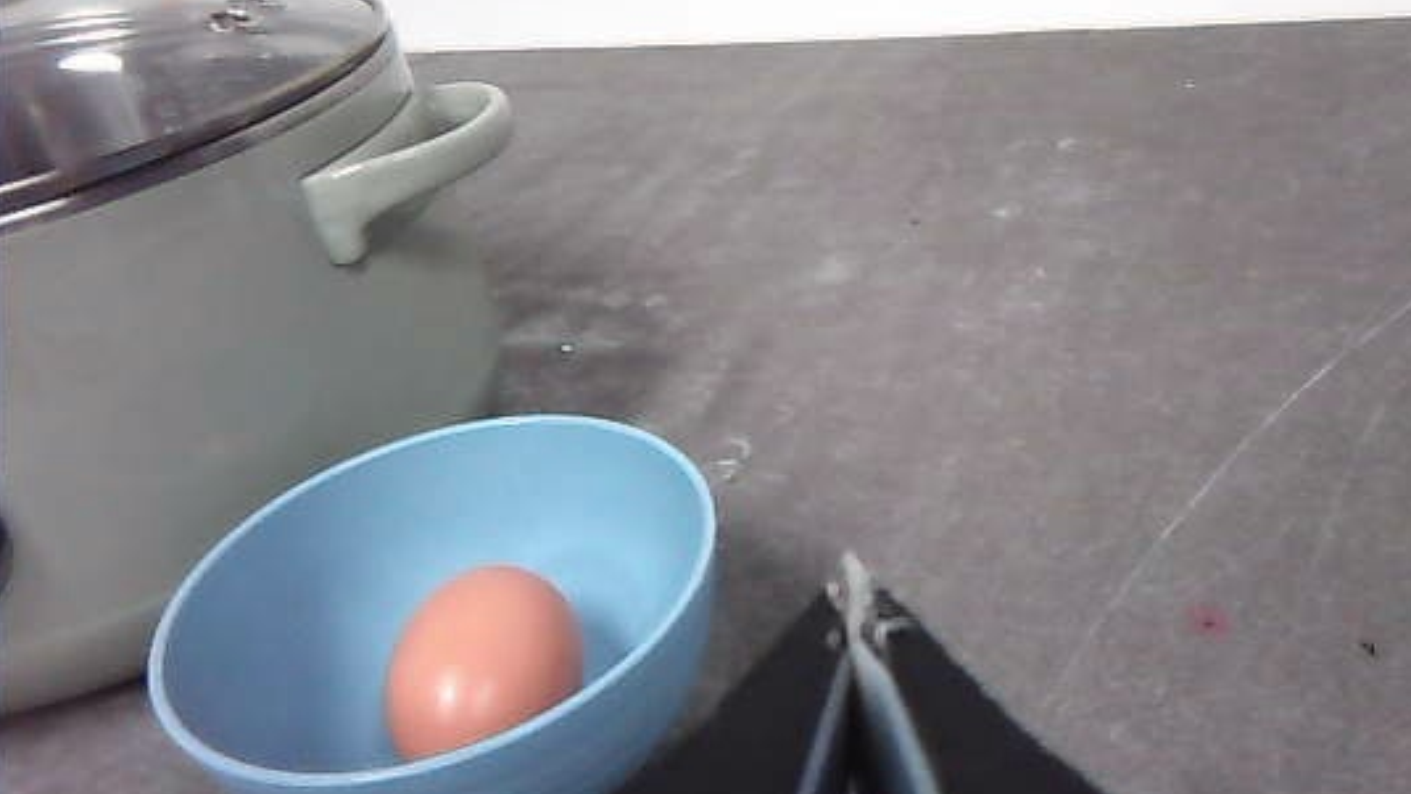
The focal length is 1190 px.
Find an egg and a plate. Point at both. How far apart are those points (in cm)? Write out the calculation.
Egg: pixel (481, 660), depth ~ 26.5 cm
Plate: pixel (286, 671), depth ~ 27.8 cm
Difference across the image ~ 5.0 cm
Depth difference = 27.8 - 26.5 = 1.3 cm
Total distance = sqrt(difference across the image**2 + depth difference**2) = sqrt(5.0**2 + 1.3**2) = 5.2 cm
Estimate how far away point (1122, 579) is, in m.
0.317
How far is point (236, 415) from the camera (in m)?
0.293
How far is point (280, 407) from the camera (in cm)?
30.1
